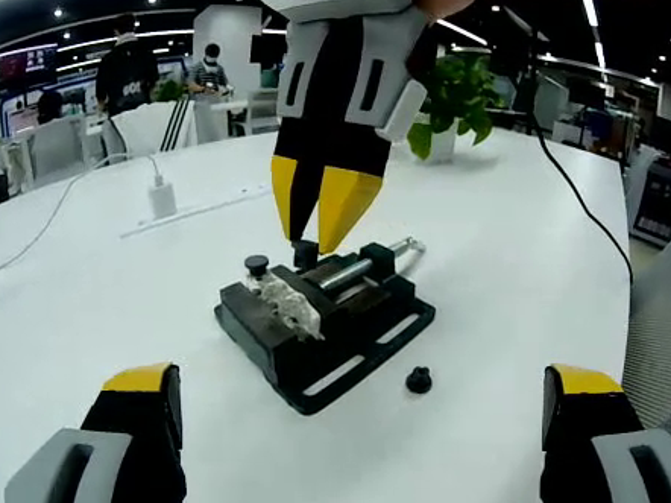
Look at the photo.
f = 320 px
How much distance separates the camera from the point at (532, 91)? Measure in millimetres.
1667
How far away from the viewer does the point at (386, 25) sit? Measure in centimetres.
12.3
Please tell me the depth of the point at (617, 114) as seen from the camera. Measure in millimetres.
3182
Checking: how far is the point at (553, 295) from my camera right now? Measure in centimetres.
29.2
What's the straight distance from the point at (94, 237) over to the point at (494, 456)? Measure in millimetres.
561
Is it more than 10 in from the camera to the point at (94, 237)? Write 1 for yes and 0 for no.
1
